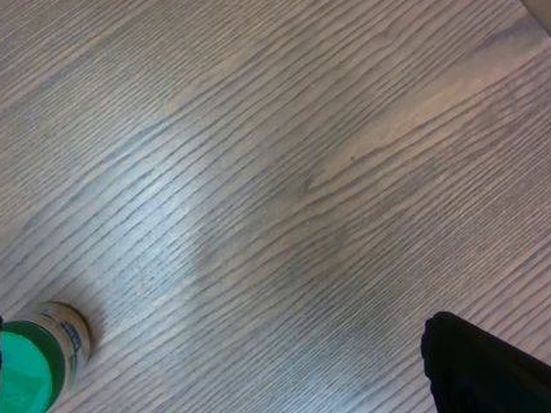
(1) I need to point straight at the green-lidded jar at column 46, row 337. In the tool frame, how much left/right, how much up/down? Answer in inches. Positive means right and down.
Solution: [-4.6, 5.5]
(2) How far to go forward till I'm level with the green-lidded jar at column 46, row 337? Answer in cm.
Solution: 13.6
